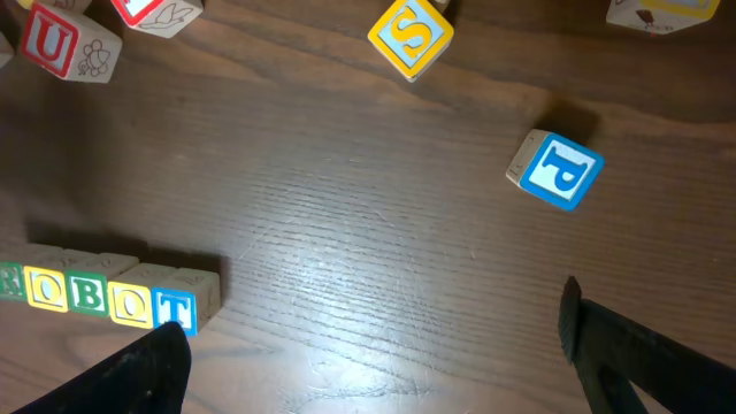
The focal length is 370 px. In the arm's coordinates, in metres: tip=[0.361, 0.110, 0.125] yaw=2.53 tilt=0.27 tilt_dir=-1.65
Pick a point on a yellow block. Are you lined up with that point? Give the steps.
Yellow block: pixel (44, 281)
Spot straight below the gripper: (396, 220)
Gap right in the image ≈ -0.224 m
Gap up in the image ≈ -0.043 m
Image right, in the arm's axes = (cos(yaw), sin(yaw)) = (cos(2.53), sin(2.53)) = (-0.819, 0.574)
Image up, in the arm's axes = (-sin(yaw), cos(yaw)) = (-0.574, -0.819)
Move = gap right · image right + gap up · image up = -0.224 · (-0.819, 0.574) + (-0.043) · (-0.574, -0.819) = (0.208, -0.093) m
Target = tip + move = (0.361, 0.110) + (0.208, -0.093) = (0.569, 0.017) m
Distance to move = √(0.208² + (-0.093)²) = 0.228 m
Lined up (within 0.02 m)? 0.228 ≥ 0.02, so no
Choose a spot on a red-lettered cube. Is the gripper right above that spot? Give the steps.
Red-lettered cube: pixel (70, 45)
Spot straight below the gripper: (396, 220)
Gap right in the image ≈ -0.171 m
Gap up in the image ≈ 0.096 m
Image right, in the arm's axes = (cos(yaw), sin(yaw)) = (cos(2.53), sin(2.53)) = (-0.819, 0.574)
Image up, in the arm's axes = (-sin(yaw), cos(yaw)) = (-0.574, -0.819)
Move = gap right · image right + gap up · image up = -0.171 · (-0.819, 0.574) + 0.096 · (-0.574, -0.819) = (0.085, -0.177) m
Target = tip + move = (0.361, 0.110) + (0.085, -0.177) = (0.446, -0.067) m
Distance to move = √(0.085² + (-0.177)²) = 0.196 m
Lined up (within 0.02 m)? 0.196 ≥ 0.02, so no
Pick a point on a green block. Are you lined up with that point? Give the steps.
Green block: pixel (85, 283)
Spot straight below the gripper: (396, 220)
Gap right in the image ≈ -0.193 m
Gap up in the image ≈ -0.043 m
Image right, in the arm's axes = (cos(yaw), sin(yaw)) = (cos(2.53), sin(2.53)) = (-0.819, 0.574)
Image up, in the arm's axes = (-sin(yaw), cos(yaw)) = (-0.574, -0.819)
Move = gap right · image right + gap up · image up = -0.193 · (-0.819, 0.574) + (-0.043) · (-0.574, -0.819) = (0.183, -0.076) m
Target = tip + move = (0.361, 0.110) + (0.183, -0.076) = (0.544, 0.034) m
Distance to move = √(0.183² + (-0.076)²) = 0.198 m
Lined up (within 0.02 m)? 0.198 ≥ 0.02, so no
